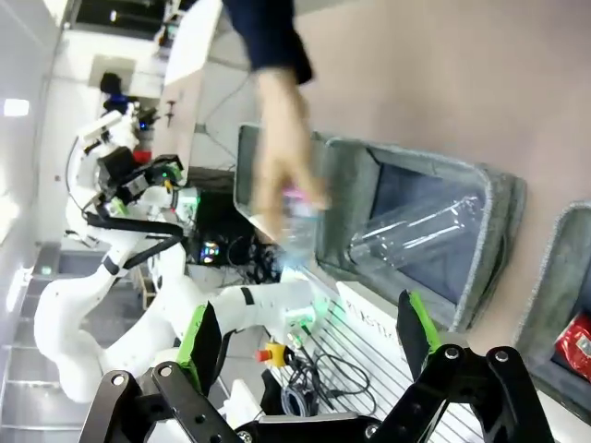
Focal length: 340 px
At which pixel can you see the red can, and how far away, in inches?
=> (x=577, y=343), 9 inches
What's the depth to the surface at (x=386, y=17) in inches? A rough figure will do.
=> around 20 inches
